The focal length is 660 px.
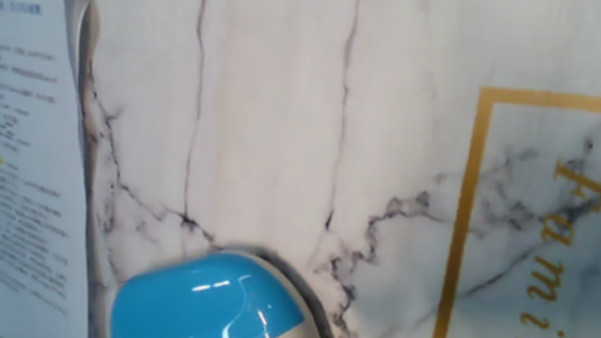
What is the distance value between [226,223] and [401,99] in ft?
0.407

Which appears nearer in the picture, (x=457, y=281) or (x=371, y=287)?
(x=457, y=281)

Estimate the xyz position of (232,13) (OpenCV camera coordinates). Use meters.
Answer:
(-0.033, -0.075, 0.318)

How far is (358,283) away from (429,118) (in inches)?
3.35

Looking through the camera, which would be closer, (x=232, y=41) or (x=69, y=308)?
(x=232, y=41)

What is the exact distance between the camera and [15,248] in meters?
0.489

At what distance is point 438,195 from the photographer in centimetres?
27.4

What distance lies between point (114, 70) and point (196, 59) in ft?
0.225

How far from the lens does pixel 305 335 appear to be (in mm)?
314

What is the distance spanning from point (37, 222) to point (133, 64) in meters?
0.165

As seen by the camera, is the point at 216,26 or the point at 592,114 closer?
the point at 592,114

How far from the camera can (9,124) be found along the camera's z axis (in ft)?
1.502

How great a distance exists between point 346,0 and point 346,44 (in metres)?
0.018

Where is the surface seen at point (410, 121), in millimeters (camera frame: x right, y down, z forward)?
(45, -19, 275)

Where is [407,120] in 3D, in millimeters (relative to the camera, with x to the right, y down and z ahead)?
(44, -20, 276)

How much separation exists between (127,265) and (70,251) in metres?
0.057

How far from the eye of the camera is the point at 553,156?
0.803 ft

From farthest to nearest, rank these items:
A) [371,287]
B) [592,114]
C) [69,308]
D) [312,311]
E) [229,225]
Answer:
[69,308]
[229,225]
[312,311]
[371,287]
[592,114]

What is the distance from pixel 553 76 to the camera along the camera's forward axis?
9.43 inches

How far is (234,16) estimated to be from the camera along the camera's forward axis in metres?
0.318

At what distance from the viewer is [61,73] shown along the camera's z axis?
15.87 inches

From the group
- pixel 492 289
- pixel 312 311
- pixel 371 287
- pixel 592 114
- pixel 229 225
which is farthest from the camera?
pixel 229 225

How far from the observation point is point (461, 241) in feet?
0.893
